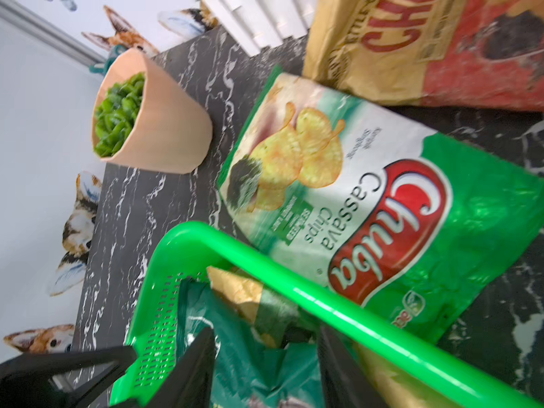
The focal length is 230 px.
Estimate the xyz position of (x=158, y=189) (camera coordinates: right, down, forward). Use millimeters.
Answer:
(-217, -26, 430)

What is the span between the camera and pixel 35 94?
0.512 meters

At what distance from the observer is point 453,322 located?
18.7 centimetres

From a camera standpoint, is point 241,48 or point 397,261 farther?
point 241,48

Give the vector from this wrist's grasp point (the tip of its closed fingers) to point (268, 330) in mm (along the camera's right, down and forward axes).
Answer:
(-2, 57, 115)

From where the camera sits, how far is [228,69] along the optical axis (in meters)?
0.374

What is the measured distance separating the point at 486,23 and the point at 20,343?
2.982 ft

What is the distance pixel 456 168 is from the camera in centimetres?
18.4

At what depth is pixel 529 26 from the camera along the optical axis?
0.534ft

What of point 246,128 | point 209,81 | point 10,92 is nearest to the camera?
point 246,128

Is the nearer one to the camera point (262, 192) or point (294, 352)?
point (294, 352)

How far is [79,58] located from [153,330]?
66.7cm

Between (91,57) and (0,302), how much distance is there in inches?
22.50

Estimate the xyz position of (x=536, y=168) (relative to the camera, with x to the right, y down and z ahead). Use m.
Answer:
(0.199, -0.025, 0.177)

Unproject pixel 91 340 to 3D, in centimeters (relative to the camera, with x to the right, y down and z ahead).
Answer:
(-38.5, 27.1, 47.4)

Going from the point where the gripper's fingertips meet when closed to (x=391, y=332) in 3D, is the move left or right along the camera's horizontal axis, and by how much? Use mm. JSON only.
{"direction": "right", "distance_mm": 66}

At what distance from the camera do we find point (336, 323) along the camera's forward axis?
0.451 ft

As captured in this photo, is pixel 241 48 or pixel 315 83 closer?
pixel 315 83

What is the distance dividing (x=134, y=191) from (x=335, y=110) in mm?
430

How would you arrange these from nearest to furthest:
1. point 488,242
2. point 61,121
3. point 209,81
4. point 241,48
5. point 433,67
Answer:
point 488,242
point 433,67
point 241,48
point 209,81
point 61,121

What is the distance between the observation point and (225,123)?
0.361m

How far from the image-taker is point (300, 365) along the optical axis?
16.5cm

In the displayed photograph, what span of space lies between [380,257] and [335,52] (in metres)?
0.196

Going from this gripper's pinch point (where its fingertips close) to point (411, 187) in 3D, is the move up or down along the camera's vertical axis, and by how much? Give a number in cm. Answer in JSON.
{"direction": "up", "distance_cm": 6.5}

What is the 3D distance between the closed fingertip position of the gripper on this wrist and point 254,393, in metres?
0.116

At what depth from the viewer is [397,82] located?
0.693 ft

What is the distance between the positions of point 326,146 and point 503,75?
135 millimetres
